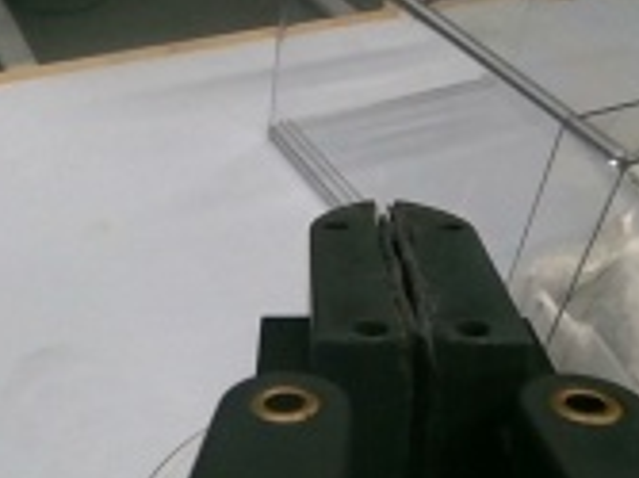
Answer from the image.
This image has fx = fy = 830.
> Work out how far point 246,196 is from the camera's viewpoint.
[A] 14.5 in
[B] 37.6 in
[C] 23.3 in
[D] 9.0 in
A
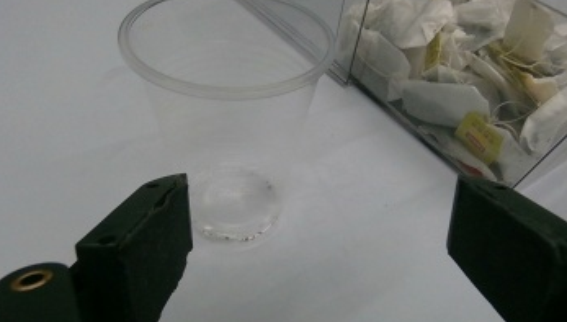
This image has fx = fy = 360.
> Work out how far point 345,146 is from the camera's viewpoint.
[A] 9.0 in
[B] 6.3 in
A
